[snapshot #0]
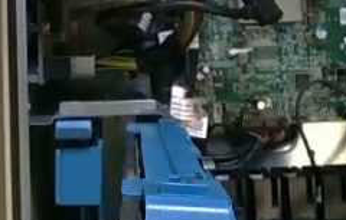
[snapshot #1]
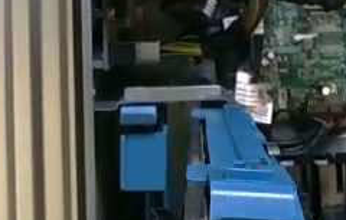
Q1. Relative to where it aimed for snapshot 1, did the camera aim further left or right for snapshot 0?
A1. Right

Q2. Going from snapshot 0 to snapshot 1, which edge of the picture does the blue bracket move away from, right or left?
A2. Left

